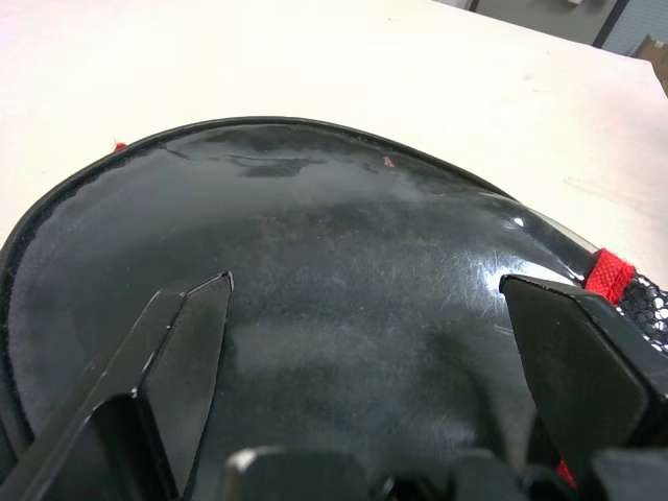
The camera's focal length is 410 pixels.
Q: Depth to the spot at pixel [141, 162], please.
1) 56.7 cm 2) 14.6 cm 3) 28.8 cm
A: 2
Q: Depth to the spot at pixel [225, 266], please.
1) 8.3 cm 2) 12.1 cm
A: 2
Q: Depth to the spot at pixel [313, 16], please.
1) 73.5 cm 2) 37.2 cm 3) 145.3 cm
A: 2
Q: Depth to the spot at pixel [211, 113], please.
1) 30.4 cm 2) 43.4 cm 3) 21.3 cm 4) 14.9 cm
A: 3
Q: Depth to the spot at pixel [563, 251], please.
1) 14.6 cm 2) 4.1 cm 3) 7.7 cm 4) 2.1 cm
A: 1
